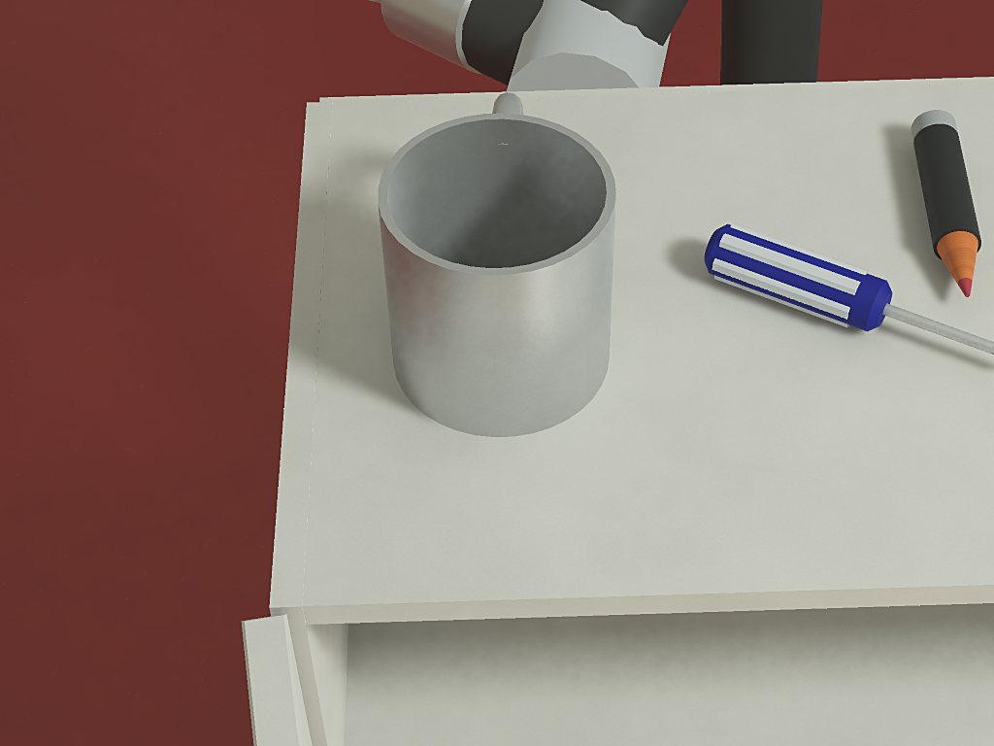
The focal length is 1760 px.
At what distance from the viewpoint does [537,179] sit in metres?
0.596

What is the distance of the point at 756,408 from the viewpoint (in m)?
0.596

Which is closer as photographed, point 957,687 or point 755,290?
point 755,290

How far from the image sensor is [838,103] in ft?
2.297

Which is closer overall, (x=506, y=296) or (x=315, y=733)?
(x=506, y=296)

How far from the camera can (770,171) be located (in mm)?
674

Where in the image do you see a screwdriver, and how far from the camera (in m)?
[813,283], 0.610 m

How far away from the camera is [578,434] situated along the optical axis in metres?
0.589

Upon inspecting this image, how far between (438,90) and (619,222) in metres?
2.338

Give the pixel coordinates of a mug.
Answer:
[499, 320]

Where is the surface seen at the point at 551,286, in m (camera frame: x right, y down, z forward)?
(0.017, -0.027, 0.541)

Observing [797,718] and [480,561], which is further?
[797,718]

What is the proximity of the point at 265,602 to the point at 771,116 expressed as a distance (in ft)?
5.506

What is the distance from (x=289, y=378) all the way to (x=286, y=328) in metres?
2.004

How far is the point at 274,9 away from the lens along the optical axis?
10.209ft

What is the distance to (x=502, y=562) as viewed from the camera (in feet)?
1.822

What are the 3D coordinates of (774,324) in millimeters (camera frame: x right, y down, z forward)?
(98, -17, 621)

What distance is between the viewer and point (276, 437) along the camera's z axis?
2459 mm

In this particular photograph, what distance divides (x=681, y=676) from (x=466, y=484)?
16.1 cm
